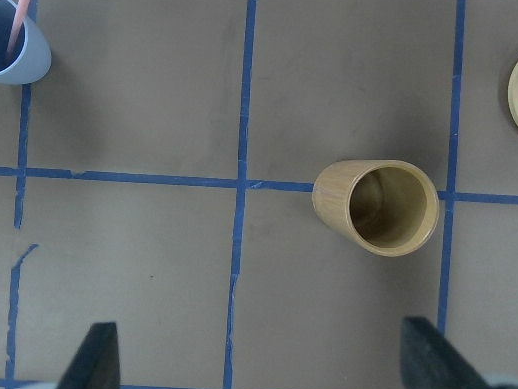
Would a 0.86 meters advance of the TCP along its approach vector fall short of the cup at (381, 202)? Nope.
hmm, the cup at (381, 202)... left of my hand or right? Right.
